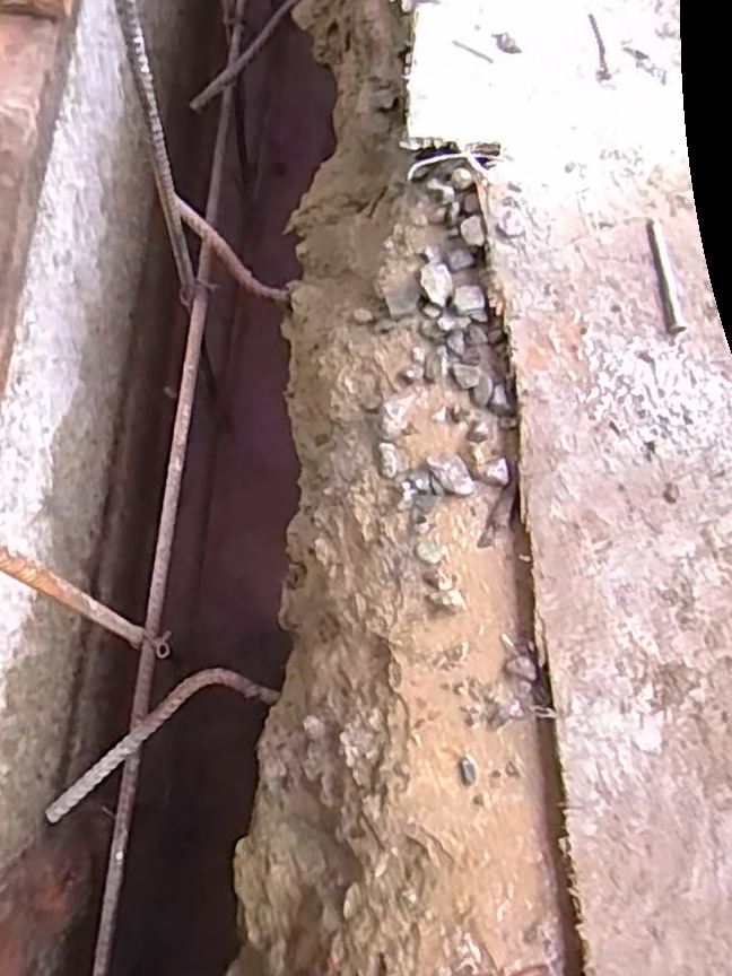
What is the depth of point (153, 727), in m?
0.516
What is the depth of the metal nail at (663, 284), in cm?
44.8
